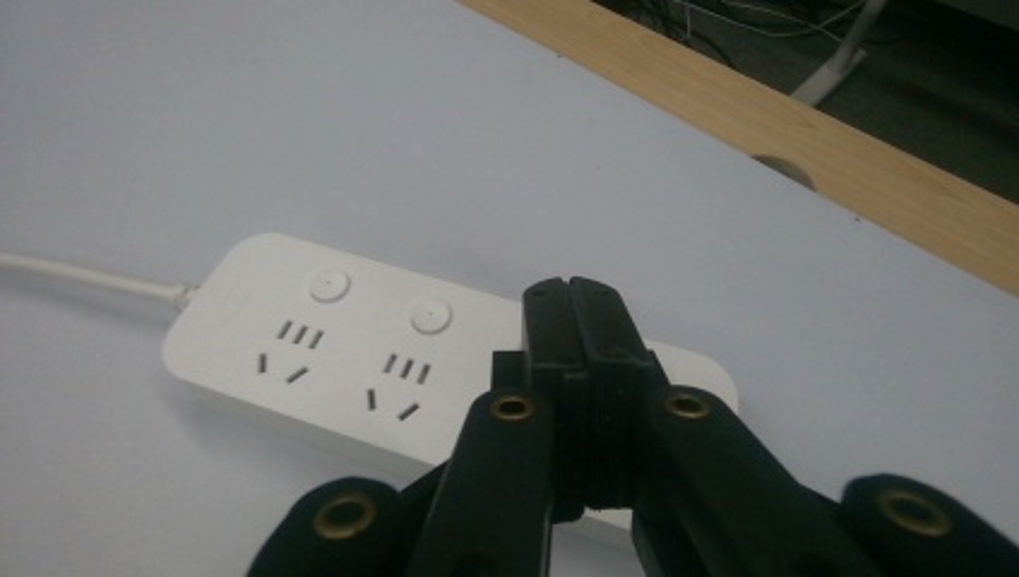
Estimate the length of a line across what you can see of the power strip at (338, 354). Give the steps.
Actual span ~ 6.9 cm
Edge pixels: (305, 437), (375, 263)
Span in pixels = sqrt((375 - 305)**2 + (437 - 263)**2) = 188 px
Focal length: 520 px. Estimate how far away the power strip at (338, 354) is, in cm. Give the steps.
Depth = focal length * actual span / span in pixels = 520 * 6.9 / 188 = 19.1 cm
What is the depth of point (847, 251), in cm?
25.7
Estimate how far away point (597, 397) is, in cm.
7.0
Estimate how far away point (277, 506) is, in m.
0.185
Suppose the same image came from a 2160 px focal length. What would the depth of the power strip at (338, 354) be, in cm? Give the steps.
Depth = focal length * actual span / span in pixels = 2160 * 6.9 / 188 = 79.3 cm
